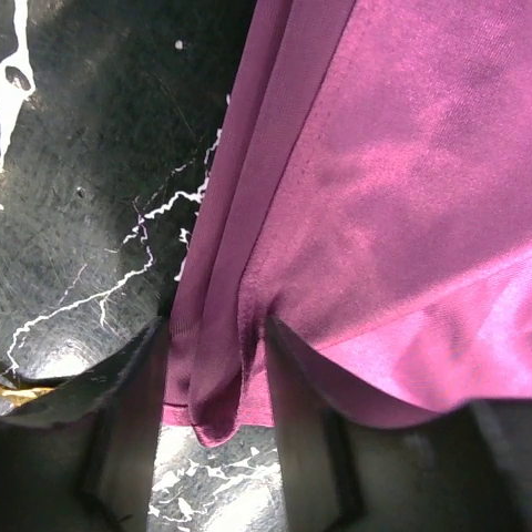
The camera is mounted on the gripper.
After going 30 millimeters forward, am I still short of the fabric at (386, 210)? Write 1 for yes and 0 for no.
0

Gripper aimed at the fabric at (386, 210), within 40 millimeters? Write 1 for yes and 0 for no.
0

